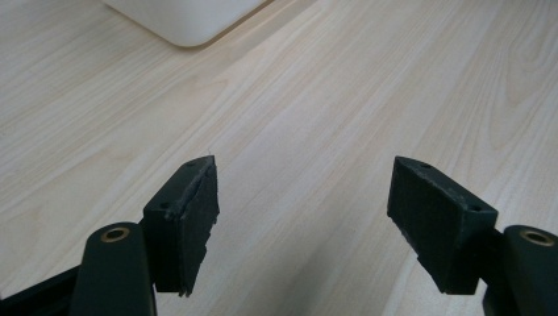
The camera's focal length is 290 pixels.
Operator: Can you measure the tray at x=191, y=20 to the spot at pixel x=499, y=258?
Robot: 216 mm
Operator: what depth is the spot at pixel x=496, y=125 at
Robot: 180 mm
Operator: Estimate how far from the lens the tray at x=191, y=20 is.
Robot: 203 mm
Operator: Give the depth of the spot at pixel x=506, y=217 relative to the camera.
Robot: 149 mm
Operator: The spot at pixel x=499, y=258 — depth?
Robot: 66 mm
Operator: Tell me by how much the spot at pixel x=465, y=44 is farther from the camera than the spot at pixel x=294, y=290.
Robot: 87 mm
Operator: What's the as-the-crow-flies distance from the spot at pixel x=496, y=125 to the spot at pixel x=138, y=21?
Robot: 274 mm
